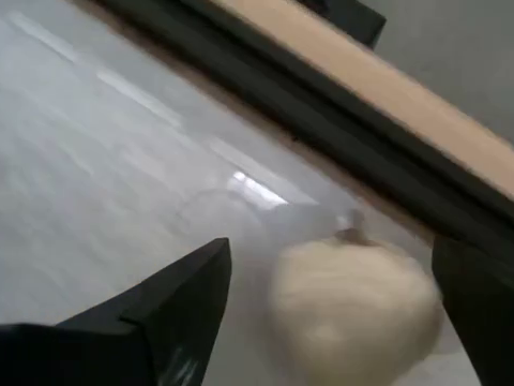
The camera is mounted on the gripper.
Q: Check the distance from my fingertips to the whitish bulb located at x=351, y=306.
A: roughly 0.018 meters
